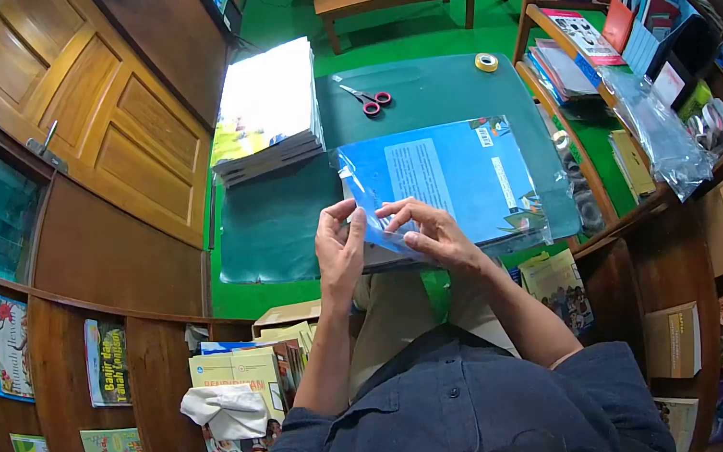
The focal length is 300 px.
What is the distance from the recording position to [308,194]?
0.482 meters

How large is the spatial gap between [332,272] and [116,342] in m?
0.662

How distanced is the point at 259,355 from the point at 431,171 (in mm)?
469

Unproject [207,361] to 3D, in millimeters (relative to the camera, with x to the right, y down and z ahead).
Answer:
(-320, 293, 514)

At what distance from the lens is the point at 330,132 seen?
1.670 ft

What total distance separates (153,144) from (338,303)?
1.196 meters

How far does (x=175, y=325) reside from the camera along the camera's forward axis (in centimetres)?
74.3

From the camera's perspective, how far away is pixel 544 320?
0.316 m

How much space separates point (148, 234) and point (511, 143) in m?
1.201

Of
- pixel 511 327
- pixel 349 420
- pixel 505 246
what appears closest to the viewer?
pixel 349 420

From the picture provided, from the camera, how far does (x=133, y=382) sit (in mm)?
491

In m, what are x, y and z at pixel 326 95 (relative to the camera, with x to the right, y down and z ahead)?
(-0.068, -0.256, 0.540)

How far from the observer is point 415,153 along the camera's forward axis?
45.2 centimetres

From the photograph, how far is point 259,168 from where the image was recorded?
0.487 meters

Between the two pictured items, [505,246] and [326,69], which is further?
[326,69]

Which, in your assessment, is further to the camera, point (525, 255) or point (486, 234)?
point (525, 255)

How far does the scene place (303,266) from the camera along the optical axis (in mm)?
444

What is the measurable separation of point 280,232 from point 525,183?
0.397 m

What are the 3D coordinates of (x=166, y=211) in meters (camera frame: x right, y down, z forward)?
(-0.829, -0.052, 1.061)

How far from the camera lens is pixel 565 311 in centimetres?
77.4

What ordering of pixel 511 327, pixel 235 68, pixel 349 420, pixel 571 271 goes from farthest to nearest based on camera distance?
pixel 571 271 → pixel 235 68 → pixel 511 327 → pixel 349 420

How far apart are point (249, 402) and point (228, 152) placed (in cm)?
47.4

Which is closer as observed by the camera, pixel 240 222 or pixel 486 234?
pixel 486 234
